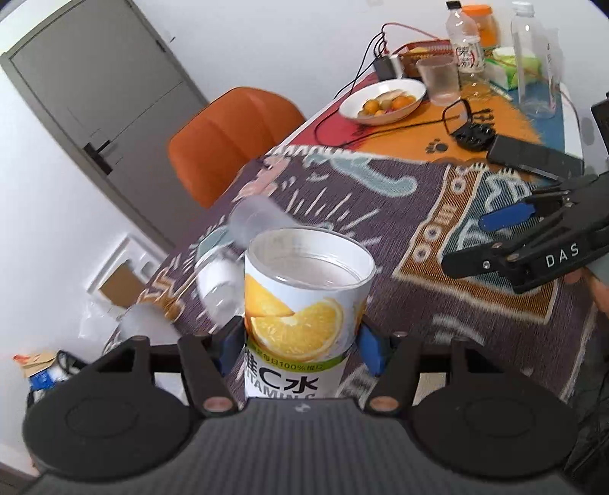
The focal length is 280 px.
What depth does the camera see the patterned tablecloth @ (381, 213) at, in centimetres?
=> 36.7
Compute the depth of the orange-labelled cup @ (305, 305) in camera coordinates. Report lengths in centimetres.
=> 10.3
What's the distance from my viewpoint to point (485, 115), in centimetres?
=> 40.5
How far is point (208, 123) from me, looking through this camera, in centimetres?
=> 81.7
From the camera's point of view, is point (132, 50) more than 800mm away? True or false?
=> True.
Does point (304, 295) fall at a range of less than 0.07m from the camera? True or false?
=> False.
